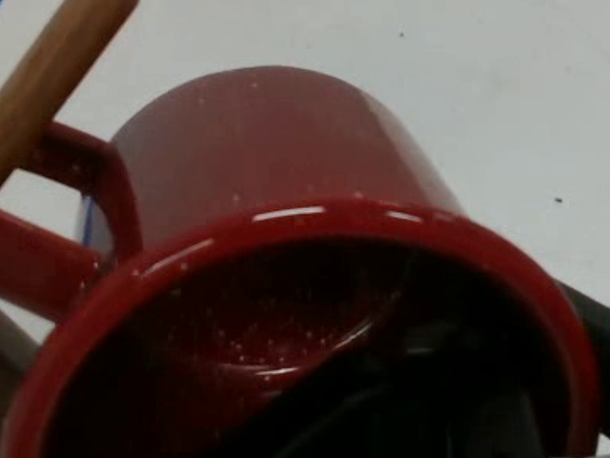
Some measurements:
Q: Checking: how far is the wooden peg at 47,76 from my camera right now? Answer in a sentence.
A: The wooden peg at 47,76 sits about 14.7 cm away.
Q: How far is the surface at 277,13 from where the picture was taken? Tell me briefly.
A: Depth: 54.3 cm.
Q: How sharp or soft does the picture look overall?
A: Somewhat soft and grainy
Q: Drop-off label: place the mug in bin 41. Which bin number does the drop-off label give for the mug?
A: The label gives bin 41.
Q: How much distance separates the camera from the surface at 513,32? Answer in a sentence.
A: The camera is 49.5 cm from the surface at 513,32.
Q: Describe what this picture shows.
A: A close-up of a shiny red mug on a white surface, with a wooden rod at the upper left and dark objects at the lower right.
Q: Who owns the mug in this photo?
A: The photo can't tell us who owns the mug.
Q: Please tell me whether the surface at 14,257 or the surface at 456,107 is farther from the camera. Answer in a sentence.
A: The surface at 456,107 is further.
